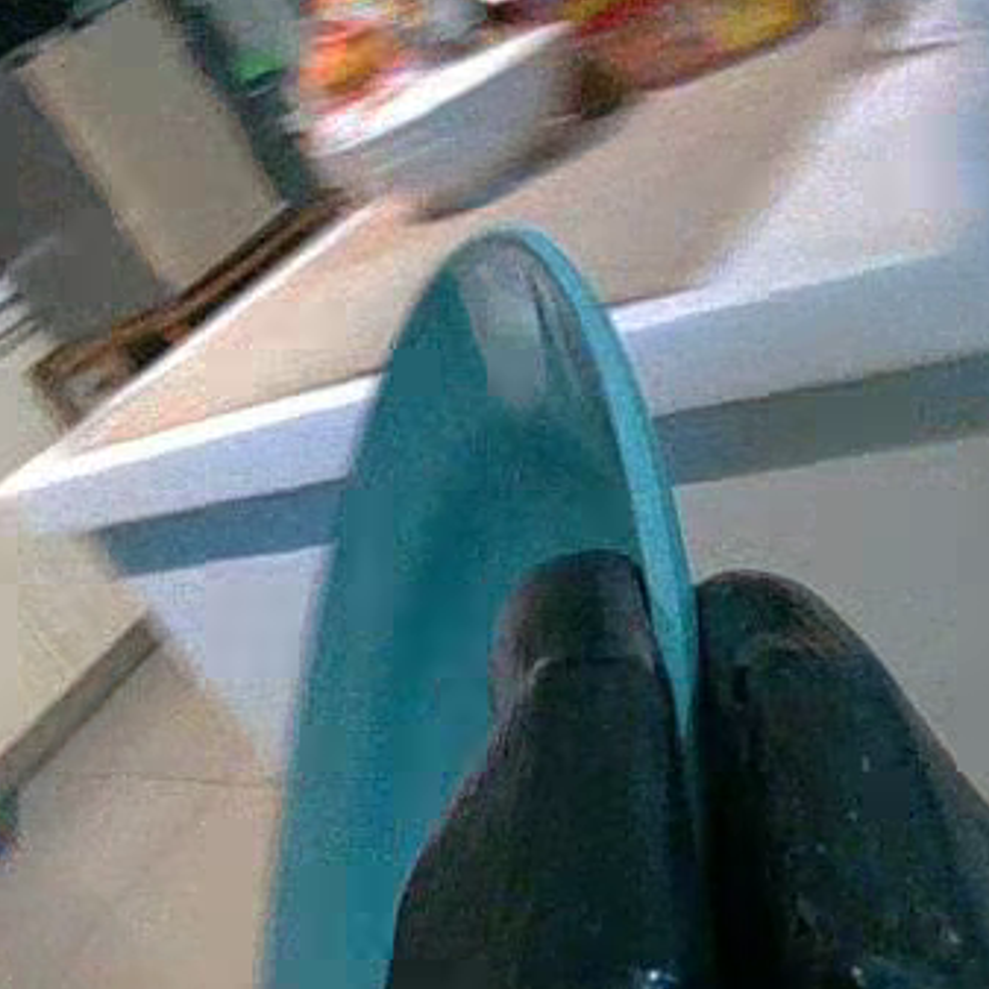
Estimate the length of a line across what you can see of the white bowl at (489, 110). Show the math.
True size ≈ 14.0 cm
Endpoints: (357, 195), (567, 60)
Size in pixels = sqrt((567 - 357)^2 + (195 - 60)^2) = 250 px
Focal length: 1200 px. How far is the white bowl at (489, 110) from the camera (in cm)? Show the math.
Distance from the camera = focal length * true size / size in pixels = 1200 * 14.0 / 250 = 67.2 cm
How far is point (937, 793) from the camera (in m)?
0.067
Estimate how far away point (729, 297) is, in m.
0.348
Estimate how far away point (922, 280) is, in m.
0.309
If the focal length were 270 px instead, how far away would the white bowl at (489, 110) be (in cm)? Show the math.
Distance from the camera = focal length * true size / size in pixels = 270 * 14.0 / 250 = 15.1 cm
